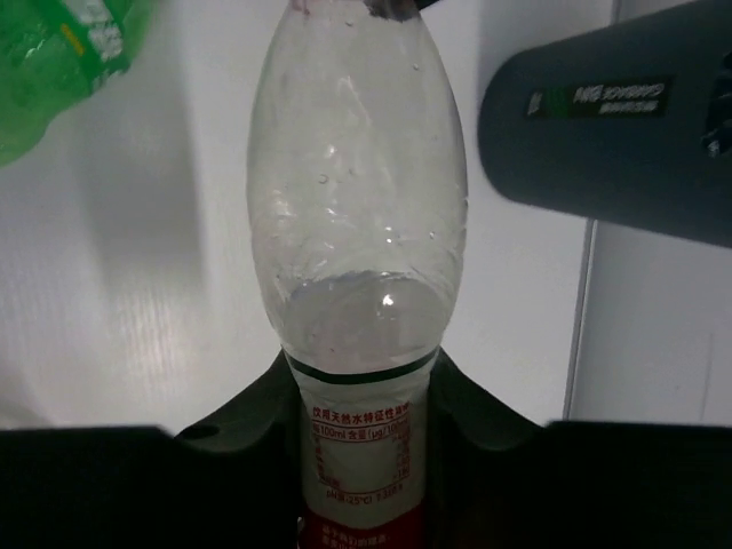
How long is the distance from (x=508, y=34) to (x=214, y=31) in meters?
0.28

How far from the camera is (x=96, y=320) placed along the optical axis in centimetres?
29.7

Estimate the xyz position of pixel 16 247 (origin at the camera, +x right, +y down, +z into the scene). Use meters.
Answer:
(-0.212, -0.019, 0.264)

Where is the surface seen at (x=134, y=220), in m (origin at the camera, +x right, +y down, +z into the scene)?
(-0.159, -0.040, 0.295)

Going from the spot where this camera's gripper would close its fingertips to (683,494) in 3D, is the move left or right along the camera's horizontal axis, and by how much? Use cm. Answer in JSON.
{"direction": "right", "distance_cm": 2.7}

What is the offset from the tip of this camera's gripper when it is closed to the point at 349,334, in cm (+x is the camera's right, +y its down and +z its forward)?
(-0.3, -0.9, -4.7)

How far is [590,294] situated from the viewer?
65.4cm

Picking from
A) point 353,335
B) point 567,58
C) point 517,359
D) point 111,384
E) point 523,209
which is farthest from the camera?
point 517,359

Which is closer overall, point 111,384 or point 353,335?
point 353,335

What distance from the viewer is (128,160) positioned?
285 mm

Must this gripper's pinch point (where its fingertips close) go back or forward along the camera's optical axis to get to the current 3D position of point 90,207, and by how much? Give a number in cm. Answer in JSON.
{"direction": "forward", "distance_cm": 13.1}

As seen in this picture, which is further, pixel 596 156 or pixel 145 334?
pixel 596 156

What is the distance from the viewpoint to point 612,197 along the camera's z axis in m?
0.35

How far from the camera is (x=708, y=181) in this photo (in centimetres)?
28.1

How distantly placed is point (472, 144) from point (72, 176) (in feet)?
1.10

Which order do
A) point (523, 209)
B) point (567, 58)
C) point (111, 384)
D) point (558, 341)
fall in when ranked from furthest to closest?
point (558, 341) > point (523, 209) > point (567, 58) > point (111, 384)

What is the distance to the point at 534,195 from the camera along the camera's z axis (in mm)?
432

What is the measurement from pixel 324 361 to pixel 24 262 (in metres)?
0.26

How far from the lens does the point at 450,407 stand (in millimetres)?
96

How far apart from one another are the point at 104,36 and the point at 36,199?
0.11 m

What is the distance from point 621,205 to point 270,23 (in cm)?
29.7

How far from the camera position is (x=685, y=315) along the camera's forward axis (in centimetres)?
57.4

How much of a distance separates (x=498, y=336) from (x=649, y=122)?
0.967ft

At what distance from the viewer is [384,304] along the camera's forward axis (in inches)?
4.10

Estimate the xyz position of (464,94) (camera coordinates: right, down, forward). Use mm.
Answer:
(85, -175, 421)

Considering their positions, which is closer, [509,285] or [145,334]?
[145,334]

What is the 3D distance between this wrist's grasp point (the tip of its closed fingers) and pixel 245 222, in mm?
220
